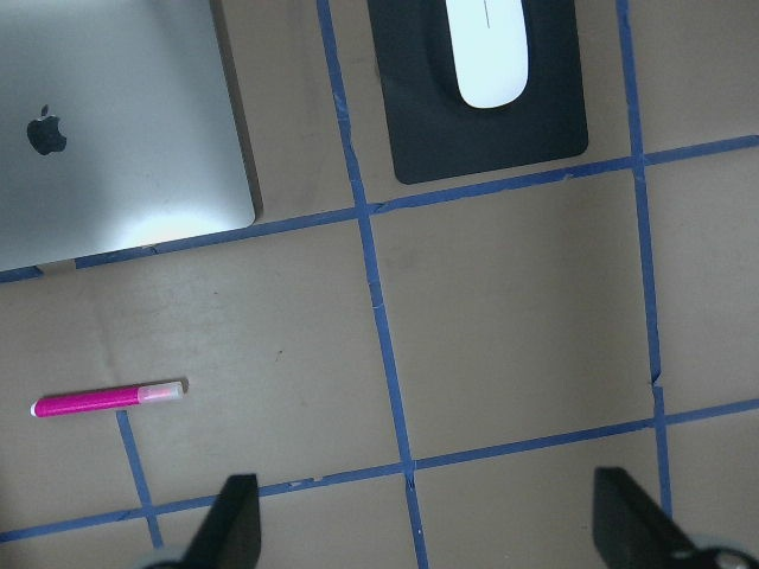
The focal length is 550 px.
(1) How far ahead of the fingertips, along the approach axis, is the mouse? A rough figure will do.
Solution: 0.31 meters
(2) Need the left-right offset of the mouse wrt the fingertips. A rough figure will do.
Solution: right: 0.07 meters
(3) Tell me whether the mouse is above or below the gripper axis in the wrist view, and how far. A rough figure will do.
Solution: up: 0.23 meters
